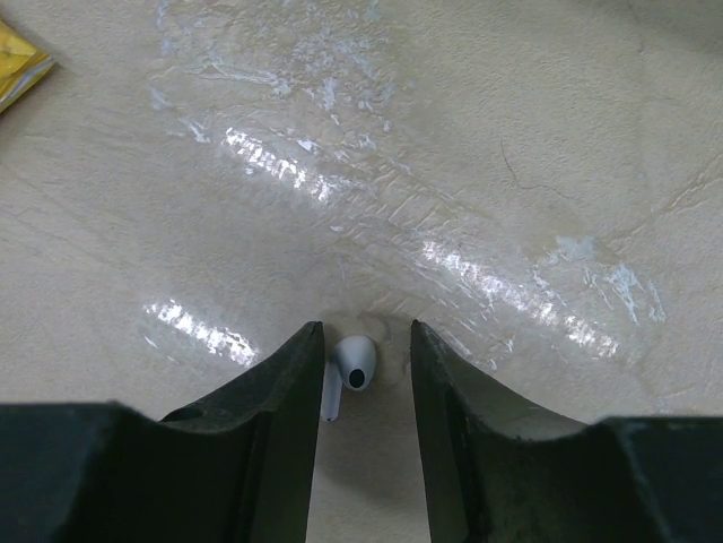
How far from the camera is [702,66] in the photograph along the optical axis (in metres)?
0.15

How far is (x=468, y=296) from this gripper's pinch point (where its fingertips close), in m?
0.04

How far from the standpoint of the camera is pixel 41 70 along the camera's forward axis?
14.6 cm

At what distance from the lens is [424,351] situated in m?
0.12

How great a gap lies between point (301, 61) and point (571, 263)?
0.376 ft

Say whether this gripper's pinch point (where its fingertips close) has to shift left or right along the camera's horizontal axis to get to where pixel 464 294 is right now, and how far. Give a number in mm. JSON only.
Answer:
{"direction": "right", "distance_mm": 34}

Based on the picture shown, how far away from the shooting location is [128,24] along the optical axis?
0.15 m

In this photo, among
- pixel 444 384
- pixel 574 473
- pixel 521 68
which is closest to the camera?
pixel 574 473

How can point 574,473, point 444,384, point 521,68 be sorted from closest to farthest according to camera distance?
point 574,473
point 444,384
point 521,68

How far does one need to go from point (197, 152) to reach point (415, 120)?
0.07 metres

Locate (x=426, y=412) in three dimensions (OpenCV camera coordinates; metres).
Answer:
(0.013, 0.031, 0.104)

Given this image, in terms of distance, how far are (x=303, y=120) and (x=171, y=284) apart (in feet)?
0.24

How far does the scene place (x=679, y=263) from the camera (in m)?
0.15

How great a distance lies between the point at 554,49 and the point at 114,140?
0.504 ft

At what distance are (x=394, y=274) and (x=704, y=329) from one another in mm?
108

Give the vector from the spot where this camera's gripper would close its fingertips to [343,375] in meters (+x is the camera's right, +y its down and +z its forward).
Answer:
(-0.007, 0.013, -0.008)

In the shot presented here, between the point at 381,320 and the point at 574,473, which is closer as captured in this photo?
the point at 574,473

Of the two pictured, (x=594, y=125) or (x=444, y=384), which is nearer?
(x=444, y=384)

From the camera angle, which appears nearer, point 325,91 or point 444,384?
point 444,384

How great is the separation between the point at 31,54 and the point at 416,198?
133 mm

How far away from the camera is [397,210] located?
0.15 m

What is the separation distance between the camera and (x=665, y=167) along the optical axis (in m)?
0.15

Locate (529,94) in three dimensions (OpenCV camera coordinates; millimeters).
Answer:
(54, -62, 149)

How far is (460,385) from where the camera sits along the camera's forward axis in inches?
3.54

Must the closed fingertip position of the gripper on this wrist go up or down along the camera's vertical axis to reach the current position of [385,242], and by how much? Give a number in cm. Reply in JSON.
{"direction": "up", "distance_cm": 3.0}

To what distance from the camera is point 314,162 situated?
0.497 feet

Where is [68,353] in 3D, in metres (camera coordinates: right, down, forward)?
(-0.107, 0.027, 0.156)
